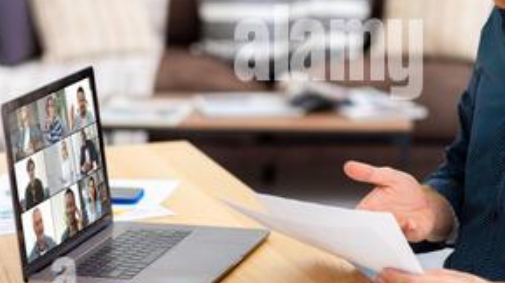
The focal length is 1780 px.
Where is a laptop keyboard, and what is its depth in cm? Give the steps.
Location: (130, 252)
Opposite edges: (77, 273), (189, 231)
Apparent span = sqrt((189 - 77)^2 + (273 - 231)^2) = 120 px
Real span ≈ 18.2 cm
Depth = focal length * real span / apparent span = 1780 * 18.2 / 120 = 270.0 cm
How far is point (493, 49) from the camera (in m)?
2.943
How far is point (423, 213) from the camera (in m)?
2.854
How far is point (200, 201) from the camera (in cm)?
295.8
